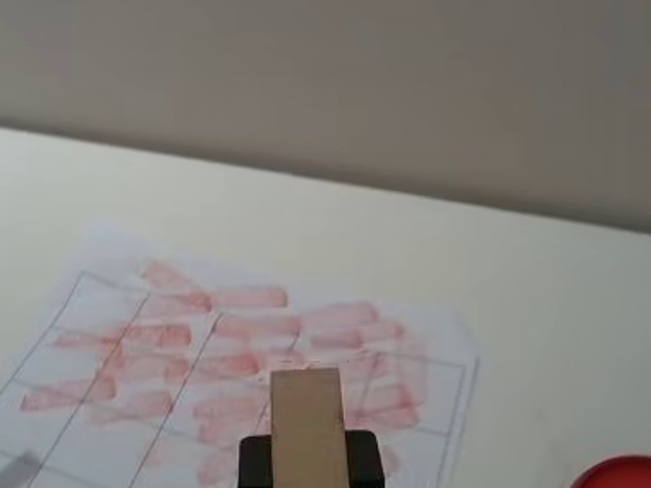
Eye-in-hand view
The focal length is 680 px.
What depth does the camera see the stamp at x=308, y=469 at (m)? Round it. Tell me briefly.
Depth: 0.16m.

What's the distance from my viewpoint to the surface at x=474, y=164 (m)? Round it. Tell me briefly.
I'd say 0.37m.

Which object lies further away from the lens, the surface at x=303, y=36 or the surface at x=351, y=464? Tell me briefly.
I'd go with the surface at x=303, y=36.

depth of the surface at x=272, y=234
(Unit: m) Round it. Tell me briefly.
The camera is 0.36m from the surface at x=272, y=234.

Need to know the nearer one: the surface at x=581, y=93 or the surface at x=102, y=177. Tell me briefly.
The nearer one is the surface at x=581, y=93.

What's the distance to the surface at x=433, y=274 from the camera position (m)? Round it. Tell me briefly.
Close to 0.34m.

